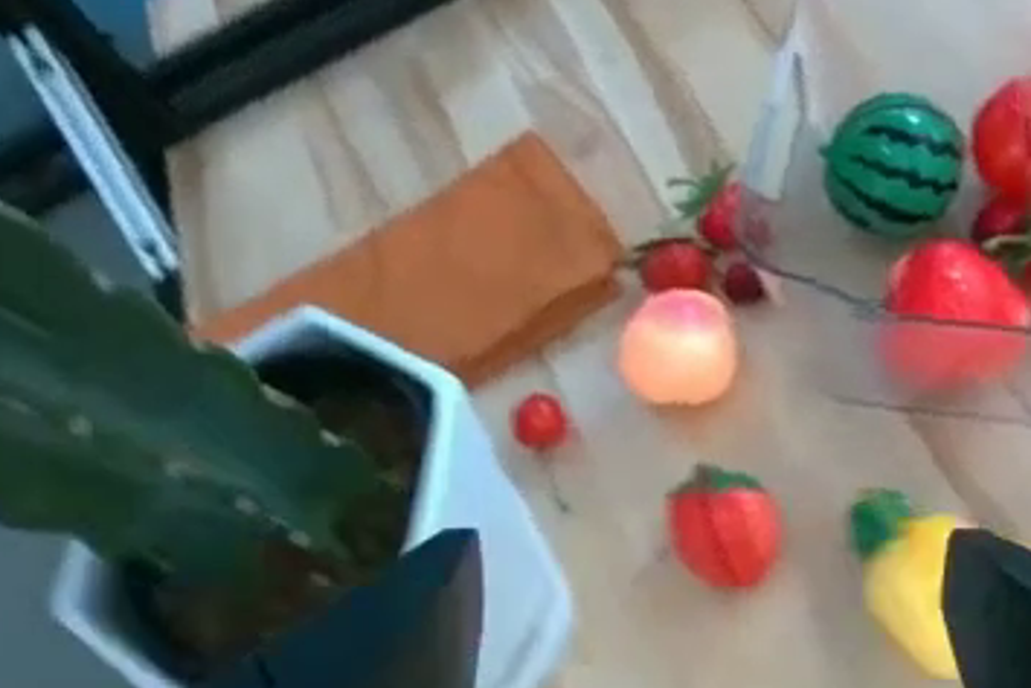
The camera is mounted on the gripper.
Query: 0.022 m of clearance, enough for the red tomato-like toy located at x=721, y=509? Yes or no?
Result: No
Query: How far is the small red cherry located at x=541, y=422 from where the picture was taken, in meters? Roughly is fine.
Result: 0.43 m
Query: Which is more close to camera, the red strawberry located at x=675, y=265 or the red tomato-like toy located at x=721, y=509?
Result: The red tomato-like toy
